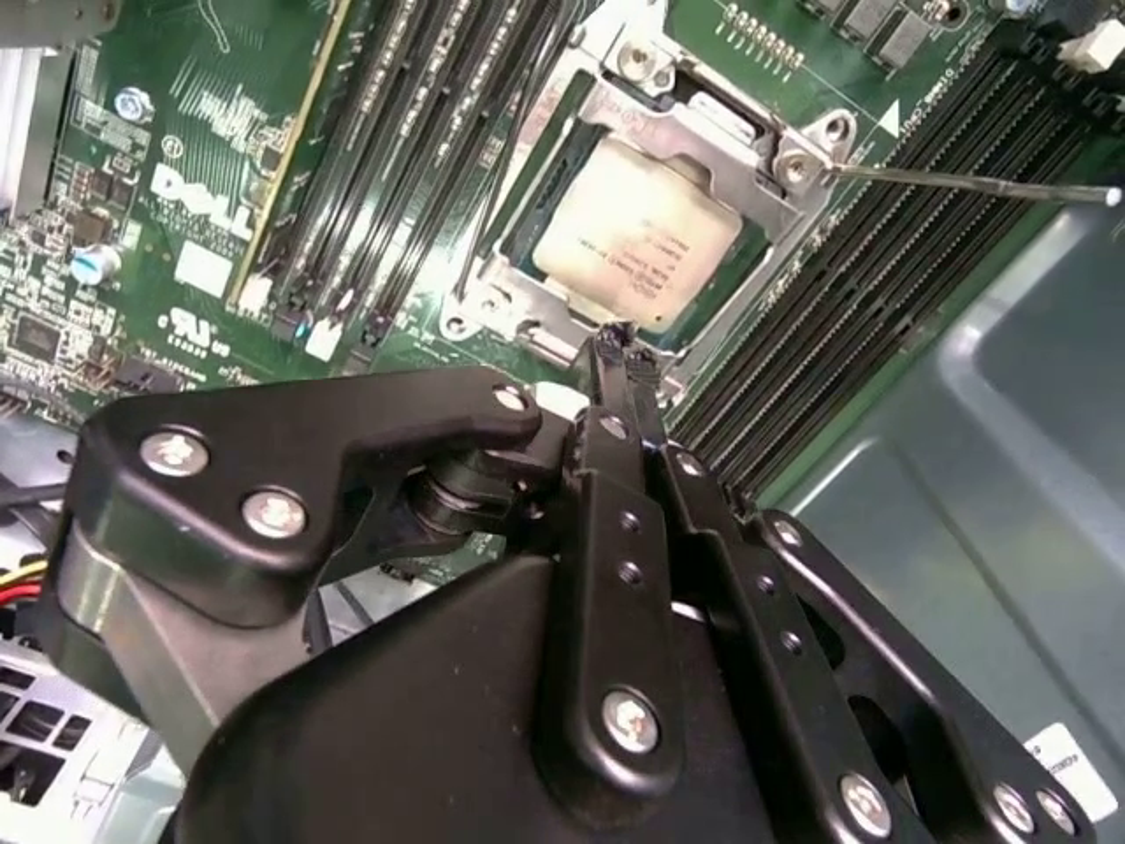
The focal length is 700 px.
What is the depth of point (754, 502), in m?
0.223
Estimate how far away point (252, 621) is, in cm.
6.8
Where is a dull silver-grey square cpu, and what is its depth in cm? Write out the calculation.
Position in the image: (637, 238)
Edge pixels: (562, 195), (702, 286)
Span in the image = √((702 - 562)² + (286 - 195)²) = 167 px
True span ≈ 4.3 cm
Depth = focal length × true span / span in the image = 700 × 4.3 / 167 = 18.0 cm
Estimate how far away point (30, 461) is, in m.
0.236
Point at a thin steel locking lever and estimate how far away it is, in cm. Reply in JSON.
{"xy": [967, 181], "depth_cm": 12.8}
